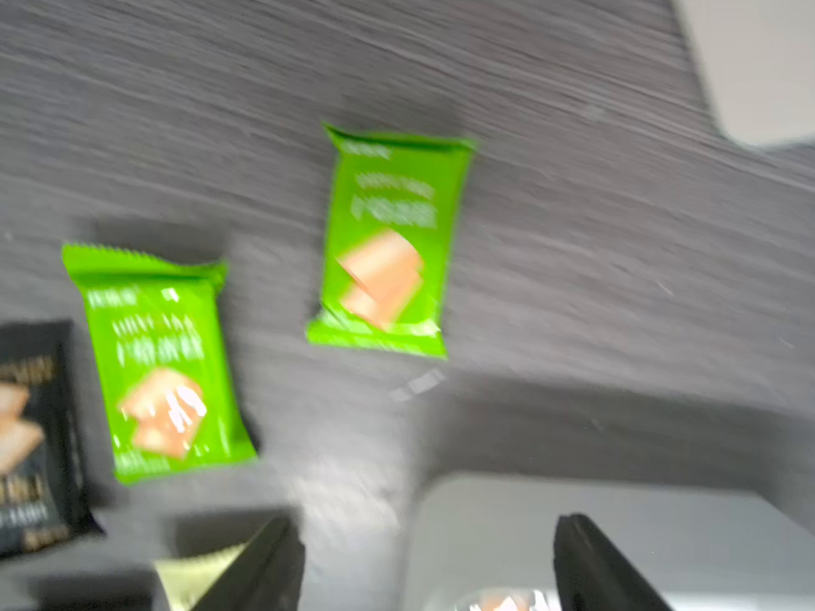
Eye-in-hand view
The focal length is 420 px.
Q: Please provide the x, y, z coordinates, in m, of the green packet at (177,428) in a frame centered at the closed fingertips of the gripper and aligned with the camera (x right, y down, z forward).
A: (-0.086, -0.009, 0.058)
